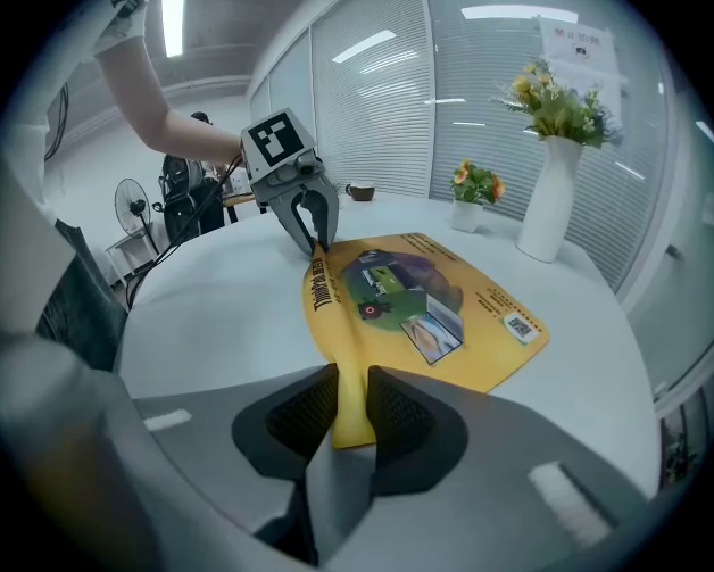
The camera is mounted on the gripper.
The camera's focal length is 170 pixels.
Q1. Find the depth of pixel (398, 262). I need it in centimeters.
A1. Looks like 23.9 cm.

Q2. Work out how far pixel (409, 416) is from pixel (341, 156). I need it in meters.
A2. Around 1.515 m.

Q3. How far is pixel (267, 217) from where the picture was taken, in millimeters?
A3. I'd estimate 502 mm.

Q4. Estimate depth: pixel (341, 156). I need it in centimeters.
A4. Somewhere near 113.8 cm.

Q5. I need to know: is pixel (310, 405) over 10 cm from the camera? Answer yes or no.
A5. No.

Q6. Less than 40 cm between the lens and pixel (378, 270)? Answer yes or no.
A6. Yes.

